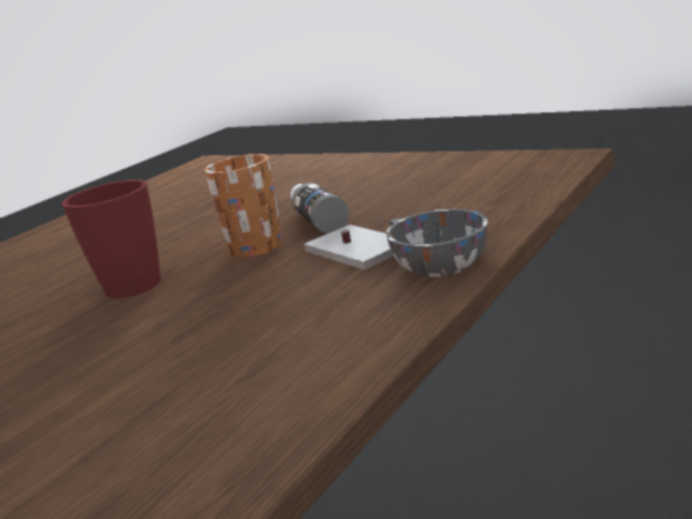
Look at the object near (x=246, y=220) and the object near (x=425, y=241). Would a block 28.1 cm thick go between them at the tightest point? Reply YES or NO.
NO.
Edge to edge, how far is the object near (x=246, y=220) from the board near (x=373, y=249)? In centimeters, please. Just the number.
5.0
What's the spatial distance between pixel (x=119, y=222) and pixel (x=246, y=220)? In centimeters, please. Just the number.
15.7
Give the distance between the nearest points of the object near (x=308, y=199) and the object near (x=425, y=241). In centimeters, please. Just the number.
13.9
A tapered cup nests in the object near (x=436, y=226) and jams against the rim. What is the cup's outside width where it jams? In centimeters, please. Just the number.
10.2
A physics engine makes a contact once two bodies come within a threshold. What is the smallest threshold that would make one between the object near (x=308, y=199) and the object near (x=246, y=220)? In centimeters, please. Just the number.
3.7
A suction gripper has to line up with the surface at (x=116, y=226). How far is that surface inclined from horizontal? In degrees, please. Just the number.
85
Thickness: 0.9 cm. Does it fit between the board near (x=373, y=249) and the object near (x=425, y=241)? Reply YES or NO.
YES.
